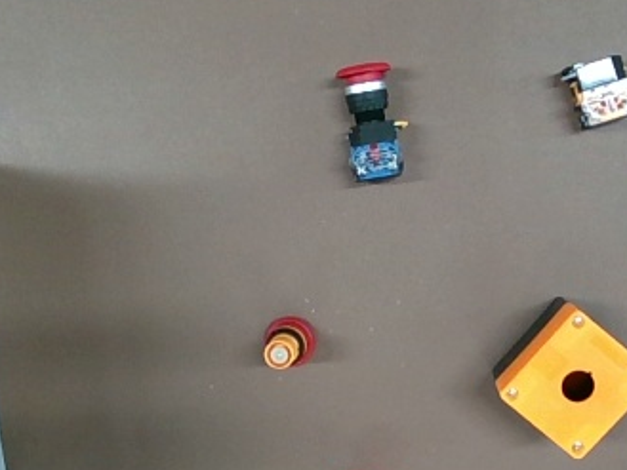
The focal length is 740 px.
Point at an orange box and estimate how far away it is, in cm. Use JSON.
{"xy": [566, 377], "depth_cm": 49.3}
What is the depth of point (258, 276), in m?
0.550
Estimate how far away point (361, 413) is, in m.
0.562
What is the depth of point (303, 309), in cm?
55.1
